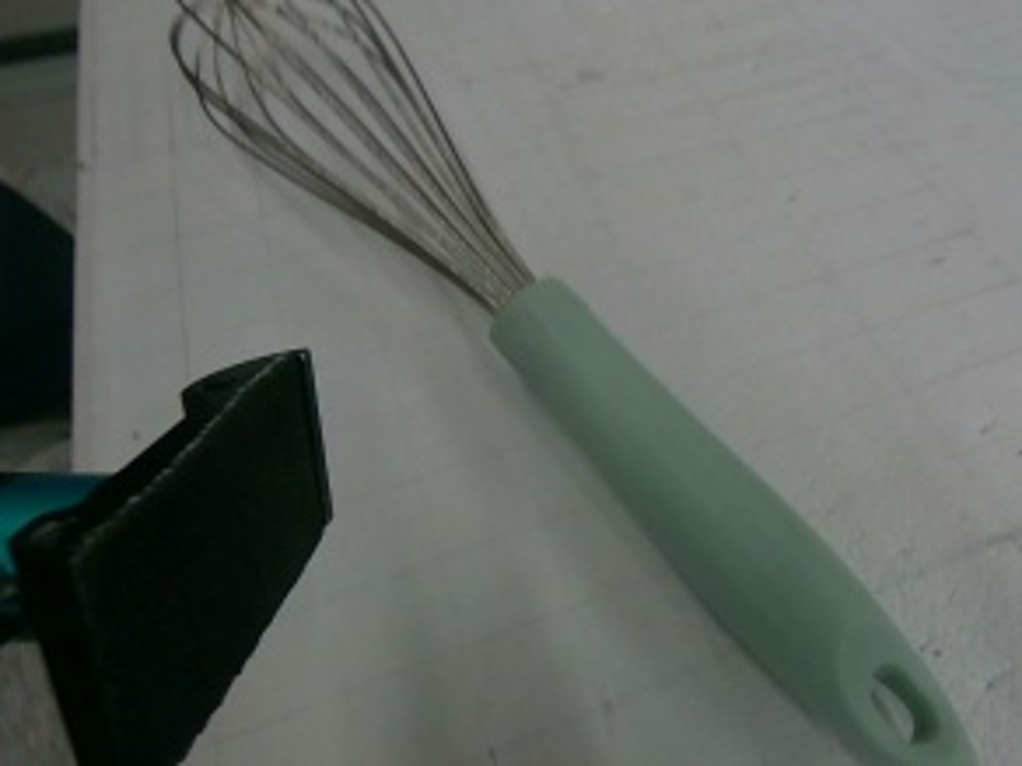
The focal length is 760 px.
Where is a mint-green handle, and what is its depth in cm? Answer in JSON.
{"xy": [764, 571], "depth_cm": 14.0}
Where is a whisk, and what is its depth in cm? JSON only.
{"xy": [285, 43], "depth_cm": 27.0}
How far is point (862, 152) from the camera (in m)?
0.238
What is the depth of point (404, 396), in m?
0.187
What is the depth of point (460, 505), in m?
0.171
